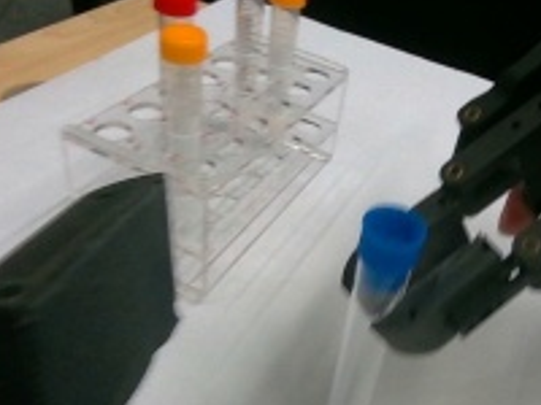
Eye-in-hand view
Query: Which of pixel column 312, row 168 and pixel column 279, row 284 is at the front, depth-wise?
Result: pixel column 279, row 284
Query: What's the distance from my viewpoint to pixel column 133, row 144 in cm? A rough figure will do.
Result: 29
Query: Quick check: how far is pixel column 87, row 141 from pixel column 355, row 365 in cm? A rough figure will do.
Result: 17
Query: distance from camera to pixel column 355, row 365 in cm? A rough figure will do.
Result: 18
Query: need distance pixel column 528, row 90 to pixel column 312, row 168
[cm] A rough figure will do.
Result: 23
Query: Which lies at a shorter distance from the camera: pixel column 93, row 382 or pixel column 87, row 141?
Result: pixel column 93, row 382
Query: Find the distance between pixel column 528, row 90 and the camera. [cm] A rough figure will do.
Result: 18
